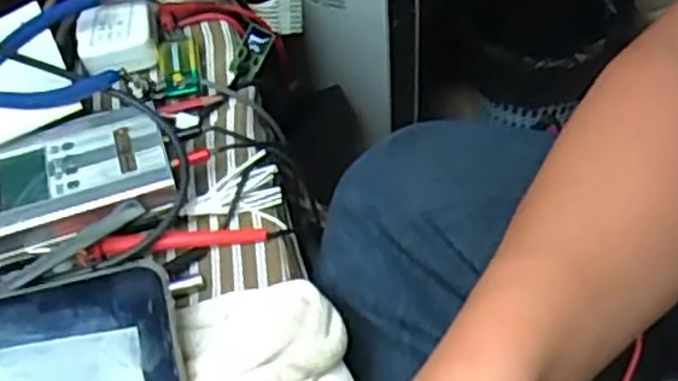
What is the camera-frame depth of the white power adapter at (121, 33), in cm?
51.1
